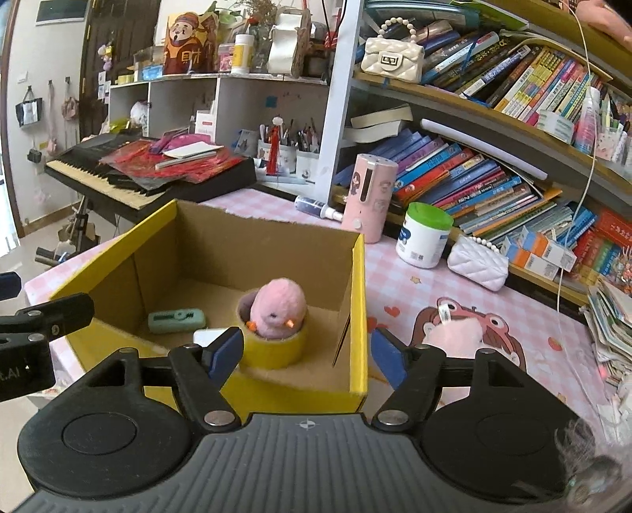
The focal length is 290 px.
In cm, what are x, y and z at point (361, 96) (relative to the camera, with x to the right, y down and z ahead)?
(13.3, -39.5, 61.5)

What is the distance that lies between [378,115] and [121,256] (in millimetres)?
583

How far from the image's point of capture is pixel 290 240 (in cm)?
34.9

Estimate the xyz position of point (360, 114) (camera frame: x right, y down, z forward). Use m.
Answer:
(0.133, -0.352, 0.635)

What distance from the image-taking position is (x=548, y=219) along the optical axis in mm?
499

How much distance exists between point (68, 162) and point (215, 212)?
100.1cm

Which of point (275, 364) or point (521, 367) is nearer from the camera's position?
point (275, 364)

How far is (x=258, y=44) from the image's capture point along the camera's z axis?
2.285 ft

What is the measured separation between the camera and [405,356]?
9.7cm

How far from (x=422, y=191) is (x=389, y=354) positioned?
593 mm

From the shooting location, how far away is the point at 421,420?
0.182 feet

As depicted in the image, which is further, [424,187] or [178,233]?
[424,187]

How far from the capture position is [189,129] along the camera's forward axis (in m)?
1.01

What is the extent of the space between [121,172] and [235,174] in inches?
11.87

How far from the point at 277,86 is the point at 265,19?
11.13 inches

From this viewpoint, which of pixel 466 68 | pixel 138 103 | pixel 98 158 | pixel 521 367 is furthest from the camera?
pixel 138 103

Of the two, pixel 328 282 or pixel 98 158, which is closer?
pixel 328 282

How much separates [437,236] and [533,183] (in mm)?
309

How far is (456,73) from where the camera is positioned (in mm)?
471

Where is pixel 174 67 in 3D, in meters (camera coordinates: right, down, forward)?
(-0.435, -0.648, 0.756)

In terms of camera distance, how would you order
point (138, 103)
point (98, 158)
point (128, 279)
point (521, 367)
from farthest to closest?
point (138, 103) > point (98, 158) > point (521, 367) > point (128, 279)

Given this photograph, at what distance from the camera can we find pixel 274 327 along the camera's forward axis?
0.929 ft

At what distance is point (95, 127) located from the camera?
1660mm
